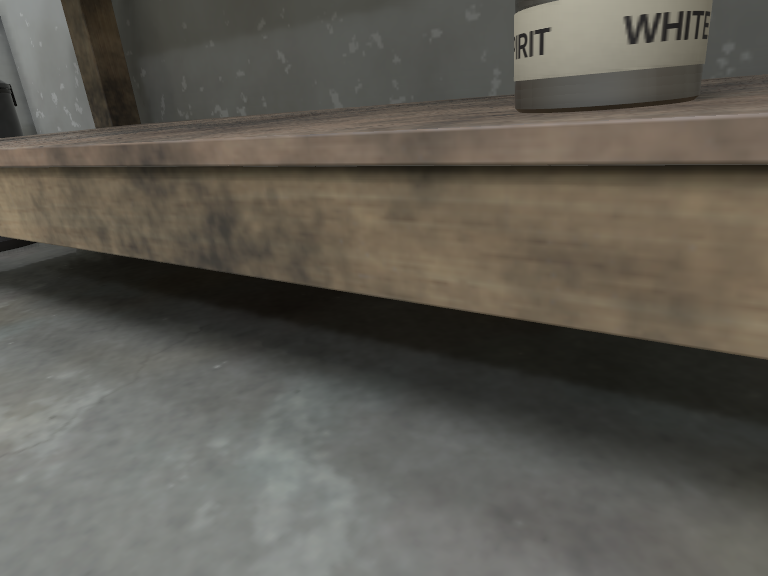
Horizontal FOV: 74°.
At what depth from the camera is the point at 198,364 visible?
564 mm

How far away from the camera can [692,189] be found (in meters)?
0.176

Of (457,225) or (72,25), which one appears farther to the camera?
(72,25)

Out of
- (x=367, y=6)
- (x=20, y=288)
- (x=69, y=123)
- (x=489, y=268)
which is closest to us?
(x=489, y=268)

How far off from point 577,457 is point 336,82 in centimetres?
74.8

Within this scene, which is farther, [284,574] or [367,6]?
[367,6]

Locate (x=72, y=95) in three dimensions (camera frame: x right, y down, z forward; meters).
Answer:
(-0.823, -0.509, 1.349)

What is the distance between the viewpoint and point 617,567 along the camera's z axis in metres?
0.289

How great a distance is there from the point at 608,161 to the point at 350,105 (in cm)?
78.1

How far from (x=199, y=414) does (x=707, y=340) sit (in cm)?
41.6

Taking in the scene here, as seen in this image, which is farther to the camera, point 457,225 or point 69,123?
point 69,123

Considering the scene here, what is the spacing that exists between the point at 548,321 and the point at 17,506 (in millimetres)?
404

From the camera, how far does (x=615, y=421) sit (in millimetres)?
410

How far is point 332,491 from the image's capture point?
36.4 centimetres

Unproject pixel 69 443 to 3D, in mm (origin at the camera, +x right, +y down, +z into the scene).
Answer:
(-275, 136, 446)

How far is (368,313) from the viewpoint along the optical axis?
25.83 inches

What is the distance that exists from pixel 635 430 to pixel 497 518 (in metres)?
0.146

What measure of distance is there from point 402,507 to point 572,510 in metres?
0.110

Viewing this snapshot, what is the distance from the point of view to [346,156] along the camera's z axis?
0.240 m

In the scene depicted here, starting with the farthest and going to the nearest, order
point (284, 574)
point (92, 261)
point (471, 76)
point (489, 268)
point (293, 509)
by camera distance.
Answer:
1. point (92, 261)
2. point (471, 76)
3. point (293, 509)
4. point (284, 574)
5. point (489, 268)

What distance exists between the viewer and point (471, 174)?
218 mm

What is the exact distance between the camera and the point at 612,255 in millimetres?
198

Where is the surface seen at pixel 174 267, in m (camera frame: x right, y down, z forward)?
(-0.381, -0.037, 0.929)
